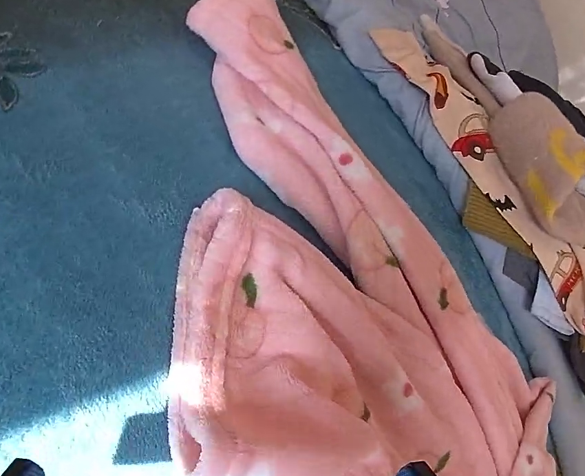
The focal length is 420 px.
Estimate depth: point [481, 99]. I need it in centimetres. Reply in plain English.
About 49.5cm.
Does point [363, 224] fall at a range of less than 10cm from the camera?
no
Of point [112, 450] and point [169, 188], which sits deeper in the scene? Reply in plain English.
Point [169, 188], it's more distant.
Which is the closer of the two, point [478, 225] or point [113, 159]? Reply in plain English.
Point [113, 159] is in front.
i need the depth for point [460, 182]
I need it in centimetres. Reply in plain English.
Maybe 45.2cm.
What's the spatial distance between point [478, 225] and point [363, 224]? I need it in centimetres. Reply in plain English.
Straight line: 22.8cm.
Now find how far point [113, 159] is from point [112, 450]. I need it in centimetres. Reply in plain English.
roughly 14.6cm
